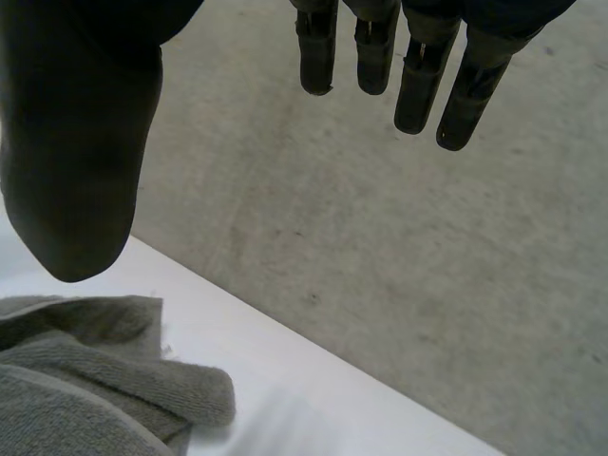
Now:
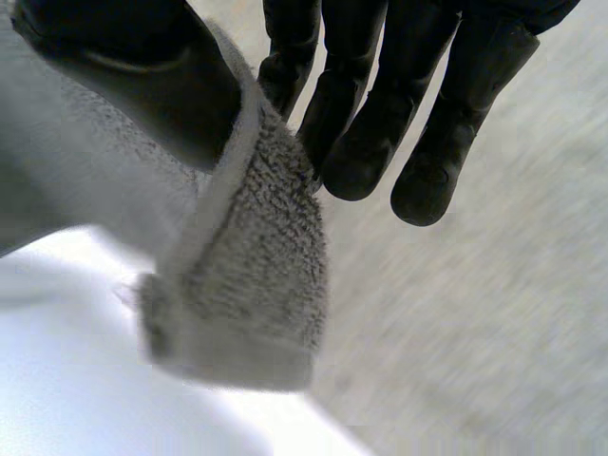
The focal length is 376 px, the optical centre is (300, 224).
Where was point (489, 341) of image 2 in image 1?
[430, 236]
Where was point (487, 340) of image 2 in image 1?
[429, 236]
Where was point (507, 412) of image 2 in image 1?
[452, 294]
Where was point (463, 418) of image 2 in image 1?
[416, 308]
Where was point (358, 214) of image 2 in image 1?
[302, 142]
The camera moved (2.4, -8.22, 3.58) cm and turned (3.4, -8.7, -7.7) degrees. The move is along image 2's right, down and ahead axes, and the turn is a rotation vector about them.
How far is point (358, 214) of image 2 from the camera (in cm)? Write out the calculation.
Match in image 1: (302, 142)
Lens distortion: small
Corrected for the turn = (302, 142) rotated by (-3.4, 8.7, 7.7) degrees = (369, 169)
Shift in y = 169 - 214 = -45 px
Pixels from centre = 169 - 224 = -55 px
Depth = (focal length × move down - pixels from centre × move ahead) / shift = (376 × (-8.22) - (-55) × 3.58) / (-45) = (-3090.72 - (-196.9)) / (-45) = -2893.82 / (-45) = 64.3 cm
